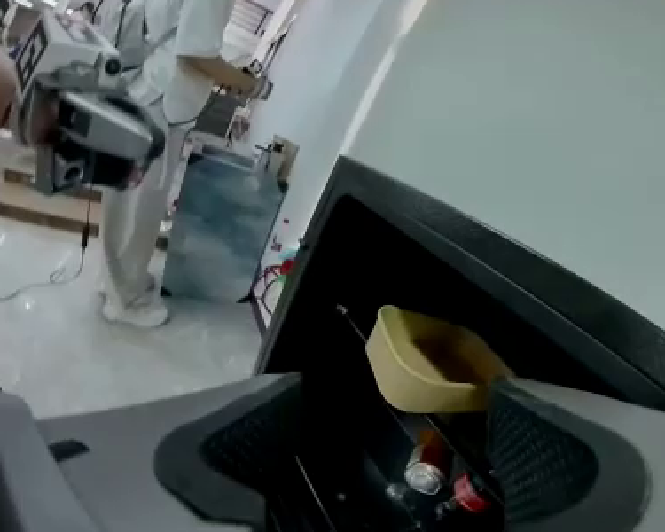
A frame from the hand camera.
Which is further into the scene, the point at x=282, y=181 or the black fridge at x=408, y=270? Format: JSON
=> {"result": "point at x=282, y=181"}
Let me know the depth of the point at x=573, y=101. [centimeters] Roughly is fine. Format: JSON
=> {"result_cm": 48}
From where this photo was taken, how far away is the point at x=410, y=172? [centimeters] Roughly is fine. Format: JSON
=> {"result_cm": 100}
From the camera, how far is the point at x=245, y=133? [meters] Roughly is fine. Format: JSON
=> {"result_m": 2.89}
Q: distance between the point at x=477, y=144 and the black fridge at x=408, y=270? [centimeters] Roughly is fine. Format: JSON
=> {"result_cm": 72}
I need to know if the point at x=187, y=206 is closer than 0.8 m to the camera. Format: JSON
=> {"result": false}
